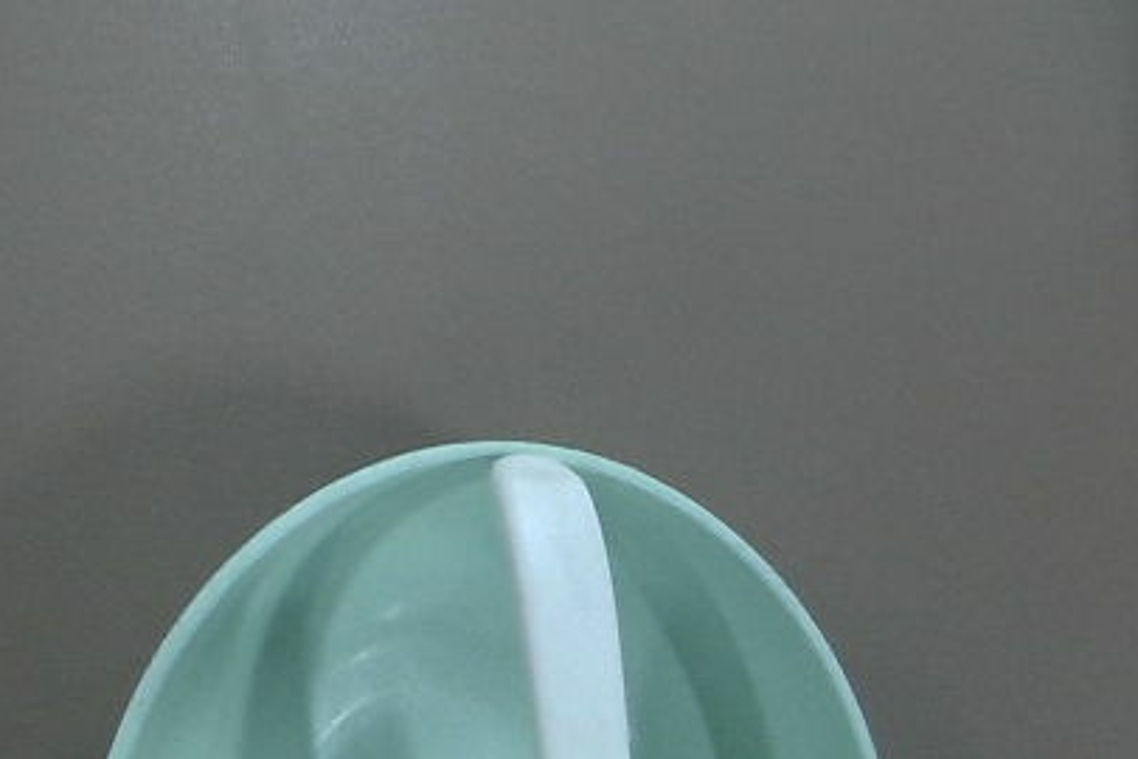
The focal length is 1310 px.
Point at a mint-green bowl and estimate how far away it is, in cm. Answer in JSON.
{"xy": [198, 709], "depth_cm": 21.7}
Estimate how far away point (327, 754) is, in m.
0.25
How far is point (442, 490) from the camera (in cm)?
22.3
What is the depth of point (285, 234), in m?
0.28
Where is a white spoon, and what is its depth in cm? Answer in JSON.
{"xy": [560, 681], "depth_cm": 19.7}
